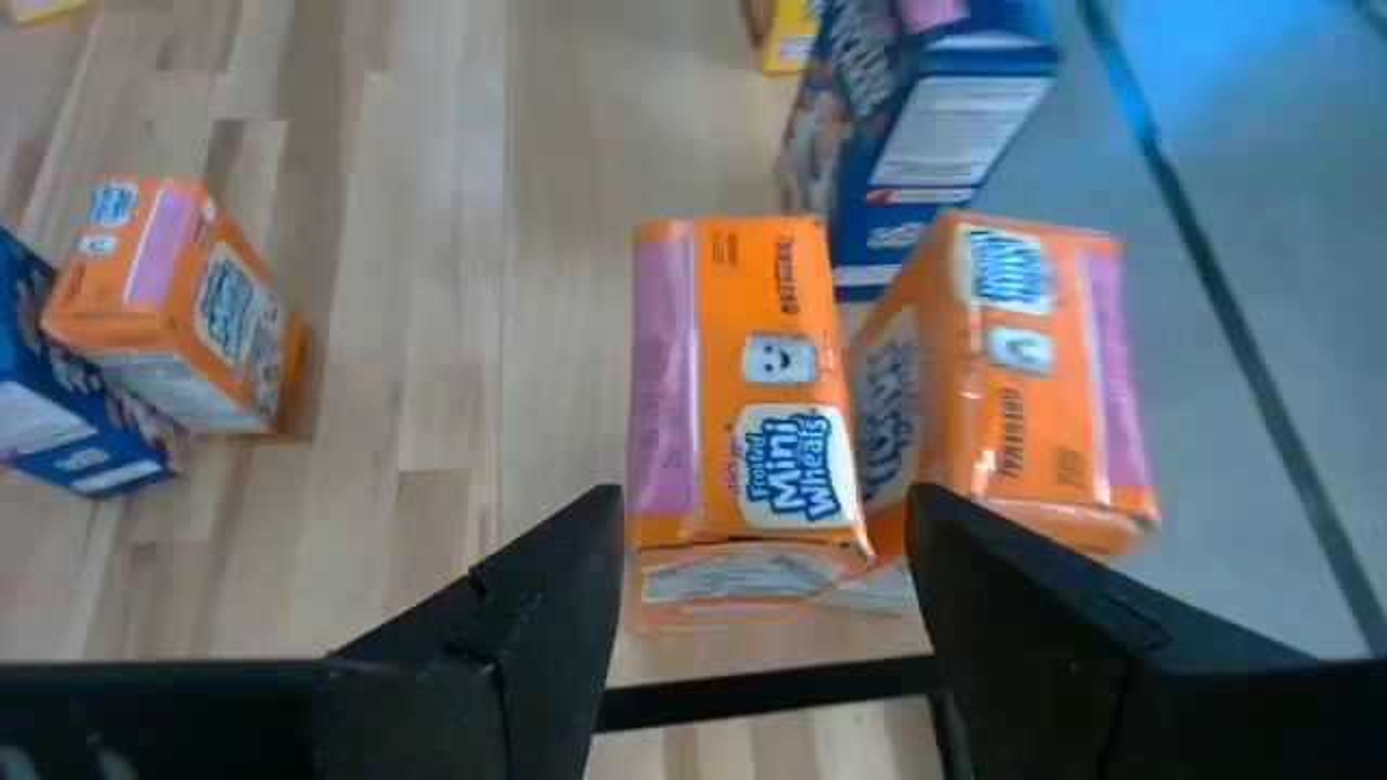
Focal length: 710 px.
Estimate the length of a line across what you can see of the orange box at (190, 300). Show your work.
True span ≈ 8.5 cm
Endpoints: (133, 391), (237, 228)
Span in pixels = √((237 - 133)² + (391 - 228)²) = 193 px
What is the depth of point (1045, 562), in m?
0.076
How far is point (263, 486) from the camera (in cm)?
36.7
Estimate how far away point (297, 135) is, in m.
0.461
